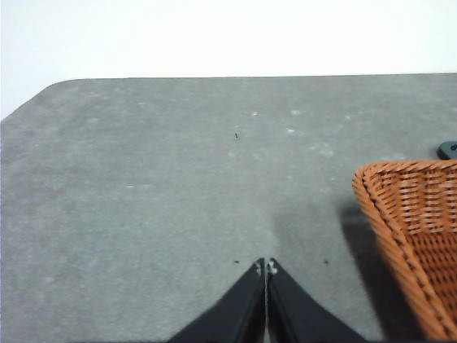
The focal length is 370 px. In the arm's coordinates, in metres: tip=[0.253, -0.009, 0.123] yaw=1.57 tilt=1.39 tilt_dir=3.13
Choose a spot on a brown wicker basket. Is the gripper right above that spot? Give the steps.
Brown wicker basket: pixel (443, 216)
Spot straight below the gripper: below the image
Offset right in the image ≈ 0.155 m
Offset up in the image ≈ 0.164 m
Image right, in the arm's axes = (cos(yaw), sin(yaw)) = (cos(1.57), sin(1.57)) = (0.001, 1.000)
Image up, in the arm's axes = (-sin(yaw), cos(yaw)) = (-1.000, 0.001)
Move = offset right × image right + offset up × image up = 0.155 × (0.001, 1.000) + 0.164 × (-1.000, 0.001) = (-0.164, 0.155) m
Target = tip + move = (0.253, -0.009) + (-0.164, 0.155) = (0.089, 0.146) m
Length of the move = √((-0.164)² + 0.155²) = 0.226 m
Lined up (within 0.02 m)? 0.226 ≥ 0.02, so no
